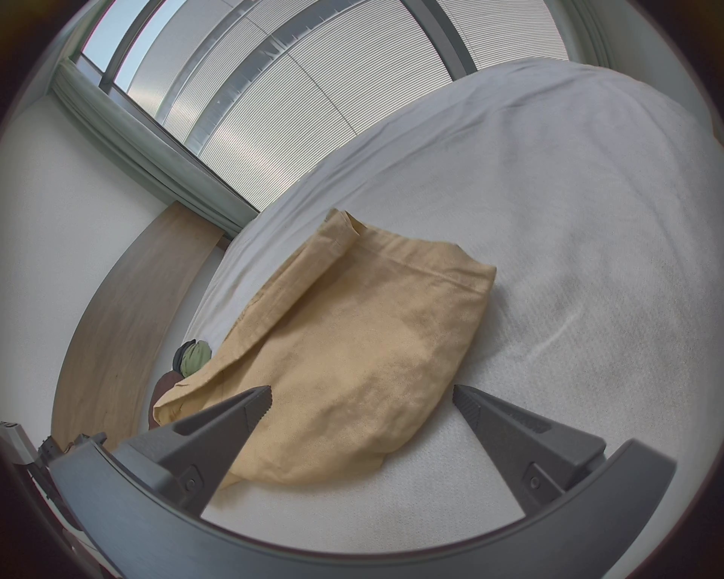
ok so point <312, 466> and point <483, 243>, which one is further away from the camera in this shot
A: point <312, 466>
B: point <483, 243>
B
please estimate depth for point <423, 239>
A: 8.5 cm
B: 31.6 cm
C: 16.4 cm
C
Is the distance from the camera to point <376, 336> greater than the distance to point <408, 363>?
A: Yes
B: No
A
